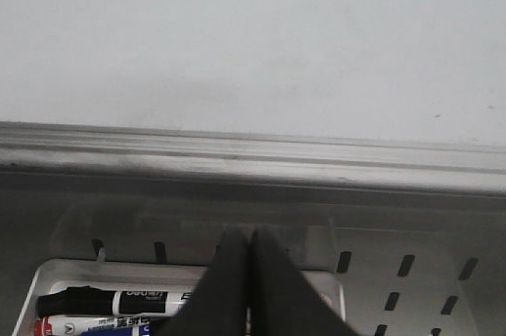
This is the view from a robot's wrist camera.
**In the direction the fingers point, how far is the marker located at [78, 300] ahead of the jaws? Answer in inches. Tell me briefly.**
Still 6.0 inches.

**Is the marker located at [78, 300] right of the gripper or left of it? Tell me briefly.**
Should be left.

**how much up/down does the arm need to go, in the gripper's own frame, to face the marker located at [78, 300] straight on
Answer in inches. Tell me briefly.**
Approximately 5.3 inches down.

